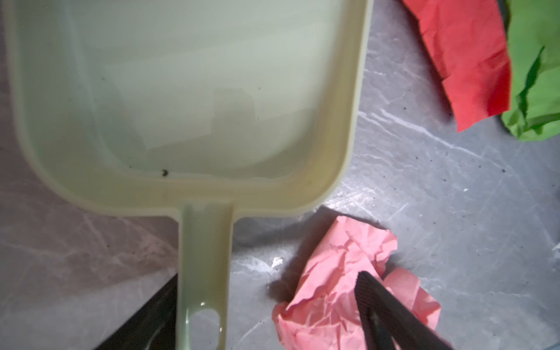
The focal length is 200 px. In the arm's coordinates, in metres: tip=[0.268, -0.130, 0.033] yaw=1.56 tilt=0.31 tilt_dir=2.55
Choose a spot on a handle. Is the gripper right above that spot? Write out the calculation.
Handle: pixel (195, 293)
Going straight down, the gripper lands at: (264, 253)
Error right in the image: about -0.033 m
Error up in the image: about 0.007 m, after correcting for the viewing angle (in raw pixels, the point is below the landing spot)
Image right, in the arm's axes = (cos(yaw), sin(yaw)) = (cos(1.56), sin(1.56)) = (0.011, 1.000)
Image up, in the arm's axes = (-sin(yaw), cos(yaw)) = (-1.000, 0.011)
Move = error right * image right + error up * image up = -0.033 * (0.011, 1.000) + 0.007 * (-1.000, 0.011) = (-0.007, -0.033) m
Goal = tip + move = (0.268, -0.130) + (-0.007, -0.033) = (0.261, -0.163) m
Distance to move = sqrt((-0.007)^2 + (-0.033)^2) = 0.034 m
Lined up (within 0.02 m)? 0.034 >= 0.02, so no
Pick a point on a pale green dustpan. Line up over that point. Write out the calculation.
Pale green dustpan: pixel (185, 108)
Going straight down, the gripper lands at: (264, 253)
Error right in the image: about -0.038 m
Error up in the image: about 0.077 m
Image right, in the arm's axes = (cos(yaw), sin(yaw)) = (cos(1.56), sin(1.56)) = (0.011, 1.000)
Image up, in the arm's axes = (-sin(yaw), cos(yaw)) = (-1.000, 0.011)
Move = error right * image right + error up * image up = -0.038 * (0.011, 1.000) + 0.077 * (-1.000, 0.011) = (-0.077, -0.037) m
Goal = tip + move = (0.268, -0.130) + (-0.077, -0.037) = (0.191, -0.167) m
Distance to move = sqrt((-0.077)^2 + (-0.037)^2) = 0.085 m
Lined up before the move (within 0.02 m)? 0.085 >= 0.02, so no
